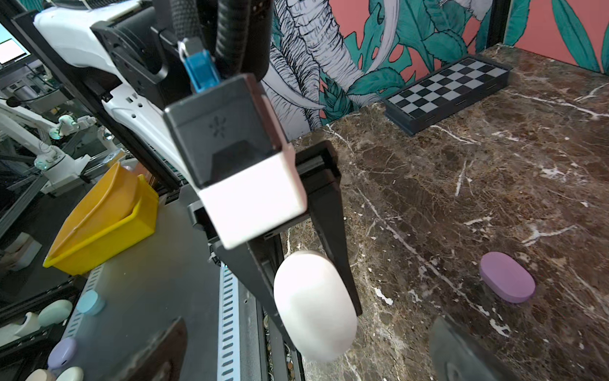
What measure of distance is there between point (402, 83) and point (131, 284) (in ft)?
2.820

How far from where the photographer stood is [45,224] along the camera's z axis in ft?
2.894

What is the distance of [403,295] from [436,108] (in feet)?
1.257

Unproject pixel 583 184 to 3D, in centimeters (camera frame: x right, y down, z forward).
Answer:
(41.9, -0.9, 36.6)

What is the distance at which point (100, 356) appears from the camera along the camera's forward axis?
17.83 inches

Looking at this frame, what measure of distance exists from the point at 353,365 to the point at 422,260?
17.1 centimetres

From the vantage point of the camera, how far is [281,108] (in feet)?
2.284

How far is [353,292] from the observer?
0.156m

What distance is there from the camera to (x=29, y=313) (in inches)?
21.45

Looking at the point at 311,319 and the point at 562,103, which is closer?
the point at 311,319

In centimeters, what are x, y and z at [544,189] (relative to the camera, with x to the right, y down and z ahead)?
(37.4, -0.2, 38.0)

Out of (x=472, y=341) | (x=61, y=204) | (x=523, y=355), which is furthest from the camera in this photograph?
(x=61, y=204)

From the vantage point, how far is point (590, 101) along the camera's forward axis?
0.455 metres

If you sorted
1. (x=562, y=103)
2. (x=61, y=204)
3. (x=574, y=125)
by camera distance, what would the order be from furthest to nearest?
(x=61, y=204) > (x=562, y=103) > (x=574, y=125)

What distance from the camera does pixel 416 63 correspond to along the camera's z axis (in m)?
0.708

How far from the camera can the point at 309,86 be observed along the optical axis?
0.679 m

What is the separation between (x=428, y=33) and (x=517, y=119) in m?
0.334

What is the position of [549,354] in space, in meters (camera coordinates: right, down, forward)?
(0.268, 0.167, 0.265)

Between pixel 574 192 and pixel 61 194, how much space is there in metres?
1.536

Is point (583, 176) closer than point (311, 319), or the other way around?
point (311, 319)

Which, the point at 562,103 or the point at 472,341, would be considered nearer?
the point at 472,341

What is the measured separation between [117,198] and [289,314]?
650 millimetres

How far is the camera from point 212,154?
74 millimetres
